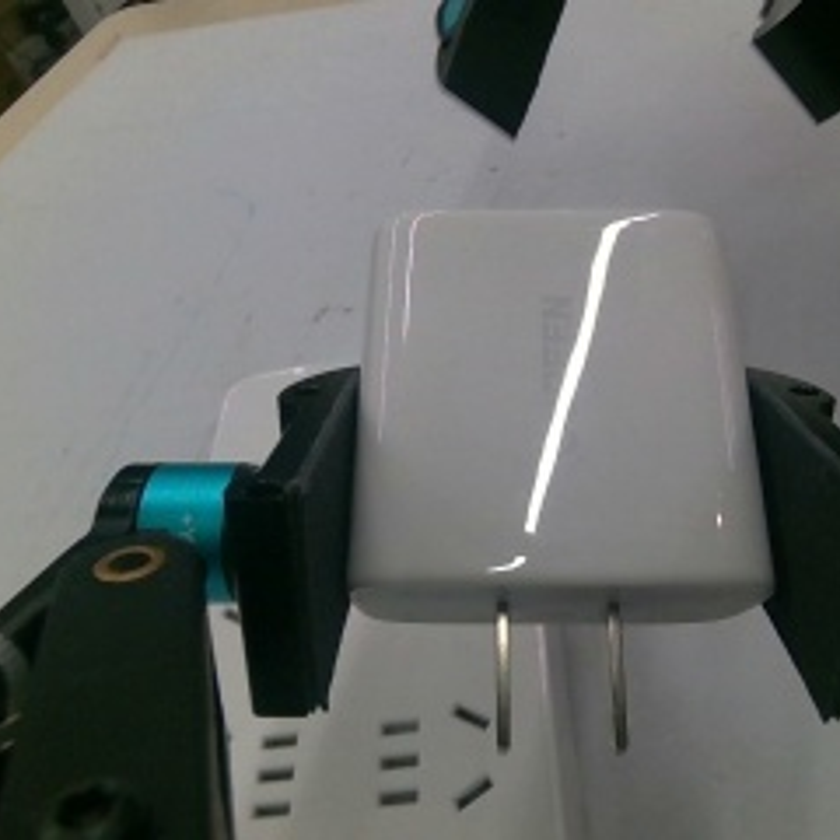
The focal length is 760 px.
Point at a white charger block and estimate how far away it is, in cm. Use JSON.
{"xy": [558, 498], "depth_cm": 8.7}
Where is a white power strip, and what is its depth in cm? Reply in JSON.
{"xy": [390, 768], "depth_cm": 14.5}
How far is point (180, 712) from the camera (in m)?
0.052
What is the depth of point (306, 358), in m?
0.268
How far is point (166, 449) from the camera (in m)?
0.254
